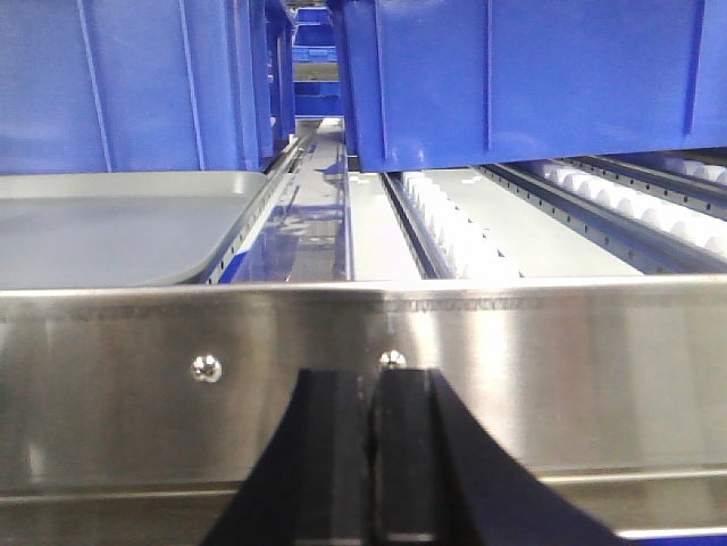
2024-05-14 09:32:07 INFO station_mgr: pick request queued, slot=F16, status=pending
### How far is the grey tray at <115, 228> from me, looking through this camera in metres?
Approximately 0.341m.

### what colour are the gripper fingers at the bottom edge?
Black

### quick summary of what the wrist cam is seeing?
A shiny metal front panel with two round fasteners, with a flat grey surface, rails and rows of white rollers behind it, blue plastic bins at the back and dark gripper fingers at the bottom.

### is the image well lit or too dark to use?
Well lit

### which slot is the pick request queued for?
F16

